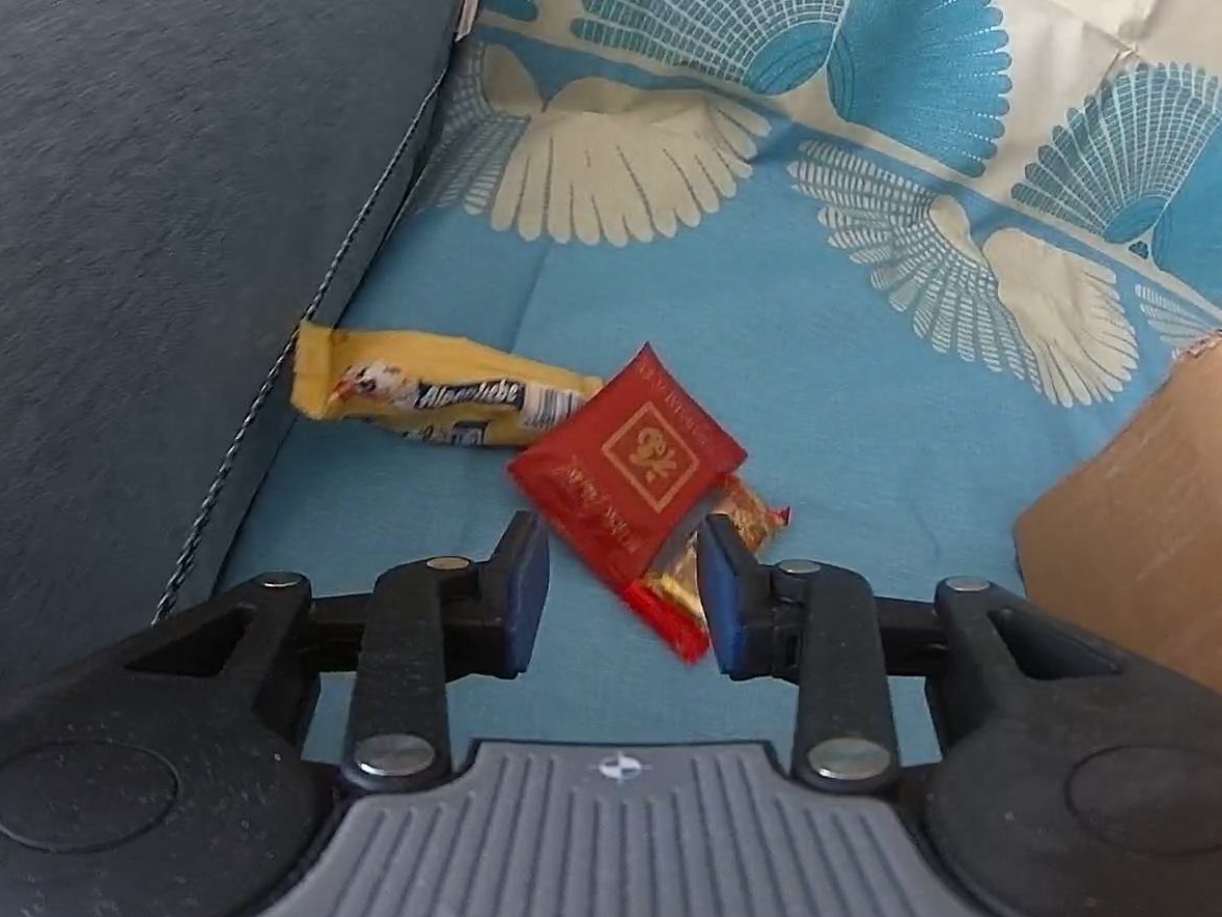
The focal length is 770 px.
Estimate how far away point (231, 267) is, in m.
0.170
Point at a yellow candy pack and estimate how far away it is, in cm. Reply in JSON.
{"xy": [433, 388], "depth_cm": 22.8}
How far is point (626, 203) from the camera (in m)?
0.379
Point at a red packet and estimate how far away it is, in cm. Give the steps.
Position in the image: (635, 459)
Endpoints: (578, 411), (679, 522)
Size in pixels = √((679 - 578)² + (522 - 411)²) = 150 px
Physical size ≈ 4.9 cm
Distance = focal length × physical size / size in pixels = 770 × 4.9 / 150 = 25.2 cm
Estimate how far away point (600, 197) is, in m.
0.376
